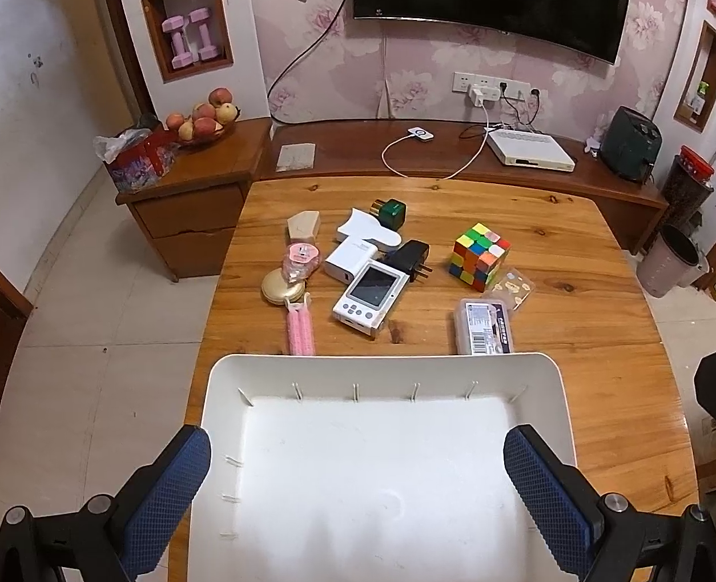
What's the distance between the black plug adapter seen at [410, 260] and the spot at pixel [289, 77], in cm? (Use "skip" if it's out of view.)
111.9 cm
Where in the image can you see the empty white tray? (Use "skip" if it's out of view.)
[552, 379]
